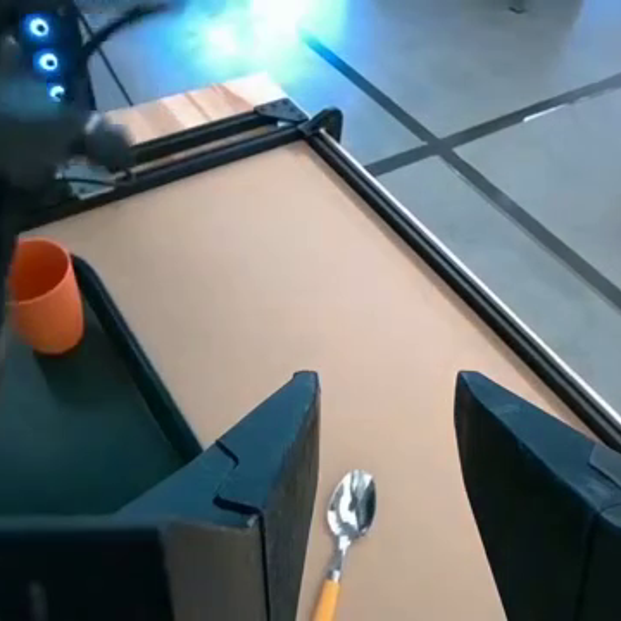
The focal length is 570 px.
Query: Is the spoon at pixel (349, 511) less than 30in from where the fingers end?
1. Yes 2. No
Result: 1. Yes
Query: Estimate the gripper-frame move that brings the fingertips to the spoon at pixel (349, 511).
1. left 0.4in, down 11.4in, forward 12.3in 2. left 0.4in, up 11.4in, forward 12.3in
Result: 1. left 0.4in, down 11.4in, forward 12.3in
